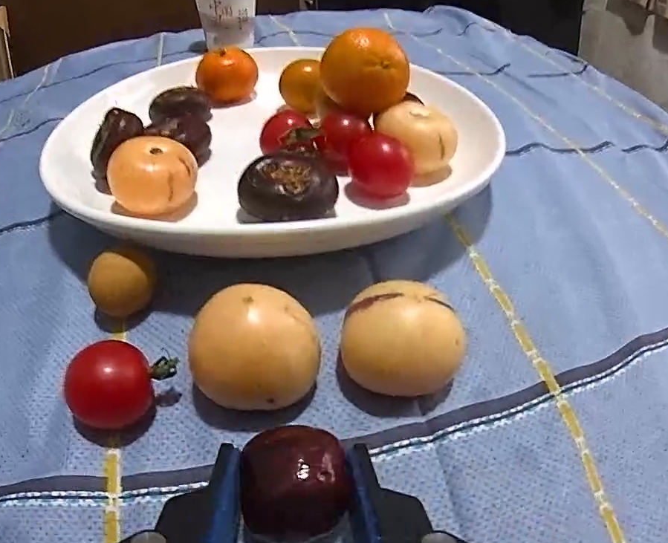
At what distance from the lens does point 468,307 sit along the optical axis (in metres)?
0.180

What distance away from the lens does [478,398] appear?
0.148 metres

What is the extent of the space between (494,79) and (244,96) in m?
0.253

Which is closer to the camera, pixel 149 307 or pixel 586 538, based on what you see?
pixel 586 538

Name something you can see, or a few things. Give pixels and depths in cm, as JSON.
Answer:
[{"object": "white plate", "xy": [477, 184], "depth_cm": 18.0}, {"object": "dark plum", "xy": [296, 483], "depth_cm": 10.1}]

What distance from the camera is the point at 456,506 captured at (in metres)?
0.119

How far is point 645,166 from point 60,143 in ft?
1.341

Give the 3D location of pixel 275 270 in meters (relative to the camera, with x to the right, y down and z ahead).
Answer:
(-0.024, 0.000, 0.190)

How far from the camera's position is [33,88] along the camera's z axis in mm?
435

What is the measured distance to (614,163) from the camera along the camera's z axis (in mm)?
297

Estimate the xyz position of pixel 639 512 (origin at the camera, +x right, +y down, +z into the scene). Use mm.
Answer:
(108, 75, 114)

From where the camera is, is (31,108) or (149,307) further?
(31,108)

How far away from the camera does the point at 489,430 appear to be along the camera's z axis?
0.139 metres

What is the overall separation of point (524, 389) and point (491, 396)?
15mm

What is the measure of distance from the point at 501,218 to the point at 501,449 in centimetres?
13.3

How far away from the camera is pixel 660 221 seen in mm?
244

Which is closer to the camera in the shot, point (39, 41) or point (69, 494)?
point (69, 494)

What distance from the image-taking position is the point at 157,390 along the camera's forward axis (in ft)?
0.477
